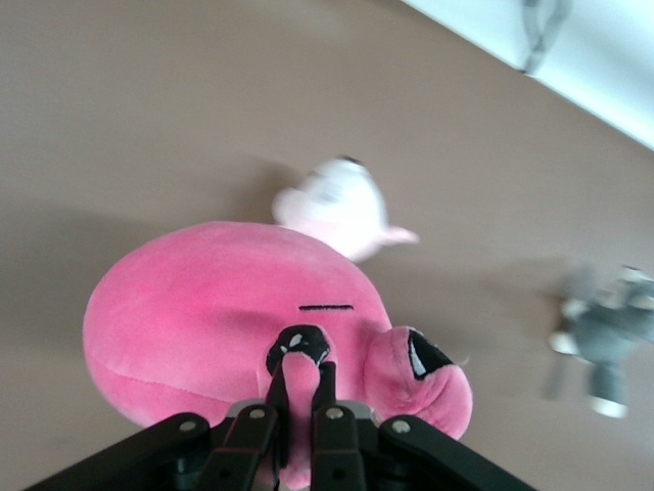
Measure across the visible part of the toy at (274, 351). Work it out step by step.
Actual span ≈ 17.5 cm
Opposite edges: (103, 279), (463, 431)
Span in pixels = √((463 − 103)² + (431 − 279)²) = 391 px
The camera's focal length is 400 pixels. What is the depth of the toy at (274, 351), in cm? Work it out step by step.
Distance = focal length × actual span / span in pixels = 400 × 17.5 / 391 = 17.9 cm
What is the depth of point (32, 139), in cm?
41.6
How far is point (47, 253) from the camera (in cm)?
43.2
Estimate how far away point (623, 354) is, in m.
0.700
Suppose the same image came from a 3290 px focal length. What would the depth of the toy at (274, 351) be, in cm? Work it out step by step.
Distance = focal length × actual span / span in pixels = 3290 × 17.5 / 391 = 147.3 cm
